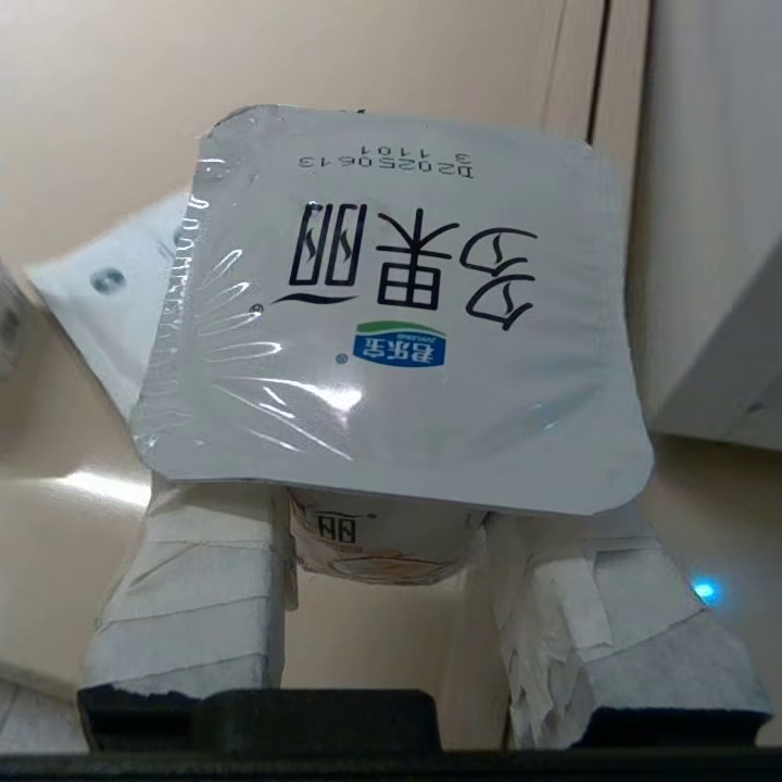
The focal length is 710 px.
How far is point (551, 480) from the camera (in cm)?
8.5
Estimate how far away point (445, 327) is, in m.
0.092
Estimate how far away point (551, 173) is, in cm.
10.5
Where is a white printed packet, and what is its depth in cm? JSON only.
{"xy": [389, 356], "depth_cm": 9.0}
